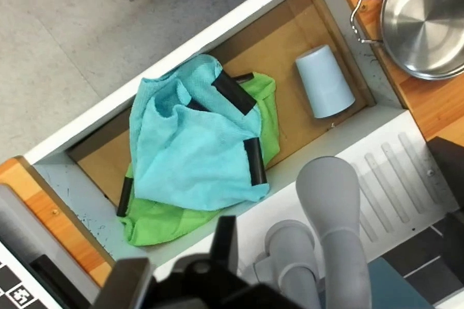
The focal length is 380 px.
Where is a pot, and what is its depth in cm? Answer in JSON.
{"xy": [439, 32], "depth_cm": 32.0}
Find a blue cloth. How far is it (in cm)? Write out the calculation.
Position in the image: (188, 156)
Edge pixels: (130, 141), (261, 126)
Span in the image = √((261 - 130)² + (141 - 126)²) = 132 px
Actual span ≈ 14.0 cm
Depth = focal length · actual span / span in the image = 380 · 14.0 / 132 = 40.3 cm
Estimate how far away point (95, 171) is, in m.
0.439
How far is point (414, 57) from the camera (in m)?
0.320
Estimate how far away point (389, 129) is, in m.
0.349
